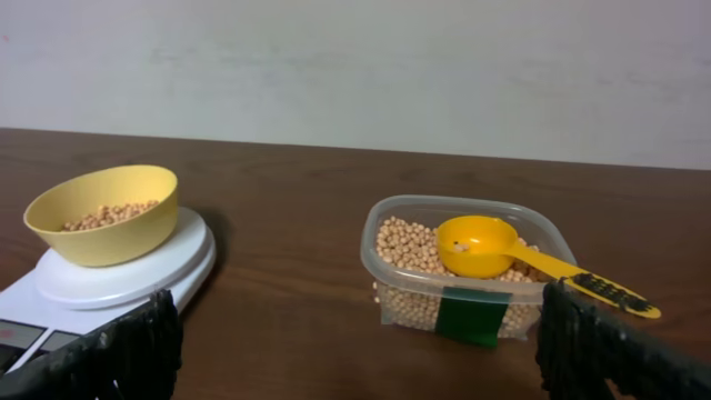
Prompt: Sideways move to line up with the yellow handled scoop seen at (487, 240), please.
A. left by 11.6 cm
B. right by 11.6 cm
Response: B. right by 11.6 cm

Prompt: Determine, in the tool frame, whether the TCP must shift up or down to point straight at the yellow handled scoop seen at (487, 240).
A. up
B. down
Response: B. down

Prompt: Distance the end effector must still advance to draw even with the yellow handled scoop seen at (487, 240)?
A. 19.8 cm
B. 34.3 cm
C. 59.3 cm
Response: A. 19.8 cm

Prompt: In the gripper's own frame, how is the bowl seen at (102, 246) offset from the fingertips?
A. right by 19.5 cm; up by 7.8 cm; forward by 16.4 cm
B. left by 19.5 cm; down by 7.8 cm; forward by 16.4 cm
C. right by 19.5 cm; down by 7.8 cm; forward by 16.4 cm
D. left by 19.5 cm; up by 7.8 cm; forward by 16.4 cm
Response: B. left by 19.5 cm; down by 7.8 cm; forward by 16.4 cm

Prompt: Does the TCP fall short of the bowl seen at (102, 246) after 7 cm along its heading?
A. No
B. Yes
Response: B. Yes

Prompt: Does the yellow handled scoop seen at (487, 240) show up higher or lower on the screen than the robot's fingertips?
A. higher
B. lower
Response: A. higher

